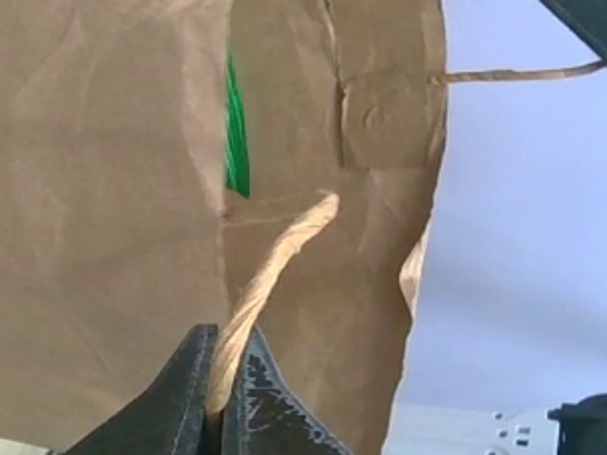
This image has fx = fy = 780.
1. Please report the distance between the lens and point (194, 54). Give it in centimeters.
15.7 centimeters
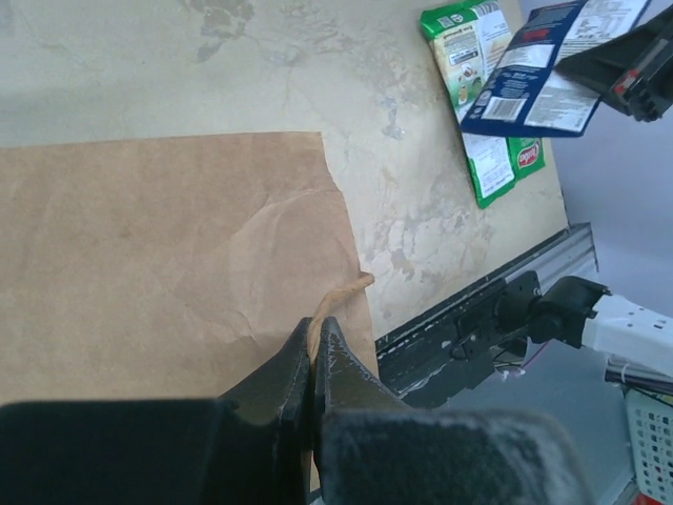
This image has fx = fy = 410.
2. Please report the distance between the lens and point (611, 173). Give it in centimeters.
71.6 centimeters
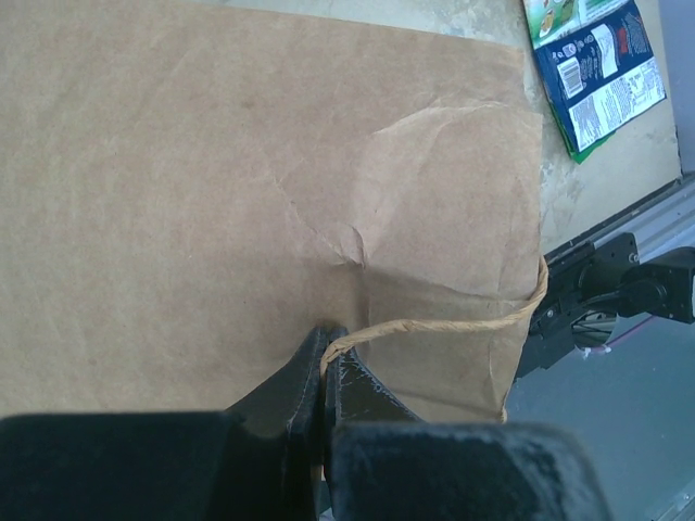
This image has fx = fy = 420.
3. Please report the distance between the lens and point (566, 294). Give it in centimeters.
54.9 centimeters
